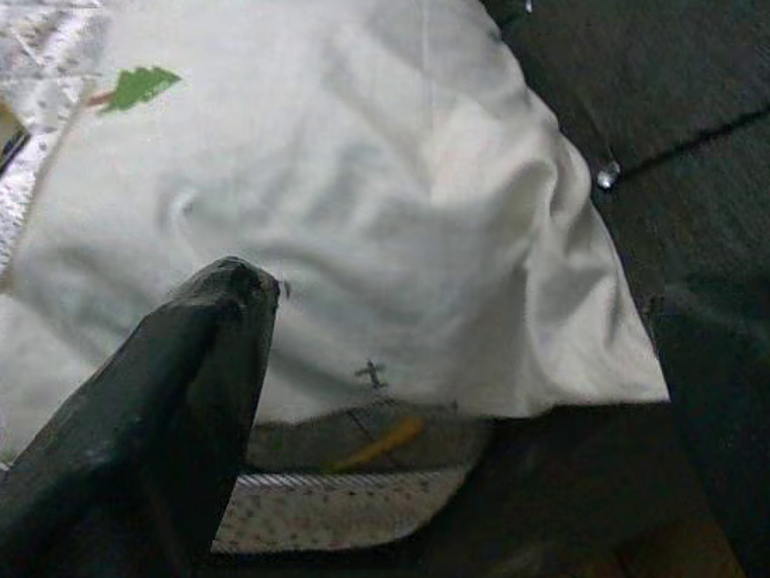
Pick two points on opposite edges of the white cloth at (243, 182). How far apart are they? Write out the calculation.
Actual size ≈ 30.9 cm
Opposite edges: (35, 198), (581, 158)
Size in the image = √((581 - 35)² + (198 - 158)²) = 547 px
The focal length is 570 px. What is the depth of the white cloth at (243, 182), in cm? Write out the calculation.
Distance from the camera = focal length · actual size / size in the image = 570 · 30.9 / 547 = 32.2 cm
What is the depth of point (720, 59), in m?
0.307
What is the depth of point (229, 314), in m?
0.076
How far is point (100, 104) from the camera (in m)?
0.314
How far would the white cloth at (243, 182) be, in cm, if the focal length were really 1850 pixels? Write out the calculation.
Distance from the camera = focal length · actual size / size in the image = 1850 · 30.9 / 547 = 104.5 cm
